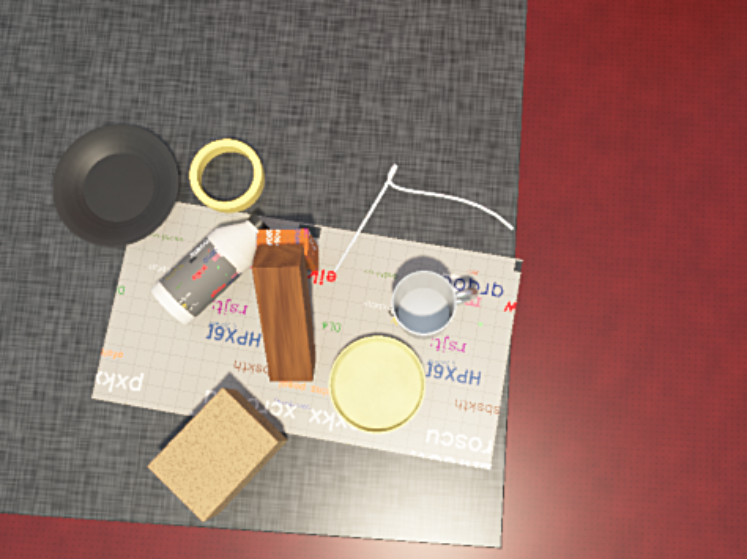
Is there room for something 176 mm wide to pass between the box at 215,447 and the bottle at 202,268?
no
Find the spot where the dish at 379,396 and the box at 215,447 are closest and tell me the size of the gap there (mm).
72 mm
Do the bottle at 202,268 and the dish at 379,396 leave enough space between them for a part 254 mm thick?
no
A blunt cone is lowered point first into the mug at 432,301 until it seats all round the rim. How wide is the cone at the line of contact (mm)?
73 mm
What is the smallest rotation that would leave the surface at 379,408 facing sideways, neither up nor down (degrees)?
90°
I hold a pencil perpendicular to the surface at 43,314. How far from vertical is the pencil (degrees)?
0°
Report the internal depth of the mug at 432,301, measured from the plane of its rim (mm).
98 mm
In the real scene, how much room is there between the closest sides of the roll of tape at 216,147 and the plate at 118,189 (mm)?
17 mm
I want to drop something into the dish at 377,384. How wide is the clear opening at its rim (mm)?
117 mm
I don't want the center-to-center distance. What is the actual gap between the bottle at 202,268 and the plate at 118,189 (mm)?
62 mm
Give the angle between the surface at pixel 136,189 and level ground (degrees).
0°
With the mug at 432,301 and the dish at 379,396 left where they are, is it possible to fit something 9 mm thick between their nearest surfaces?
yes
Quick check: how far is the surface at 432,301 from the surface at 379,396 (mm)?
140 mm
